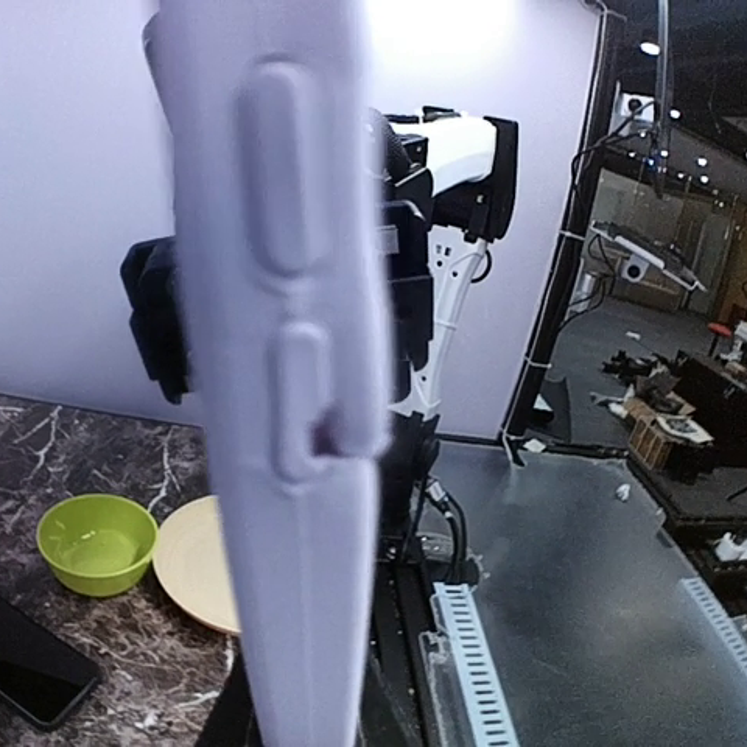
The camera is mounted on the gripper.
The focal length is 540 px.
1. Is the fingertip distance to the green bowl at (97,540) shorter than 7 inches?
No
2. How distant is the black phone at (7,649) from the gripper fingertips? Roughly is fine. Don't use digits.
Fifteen inches
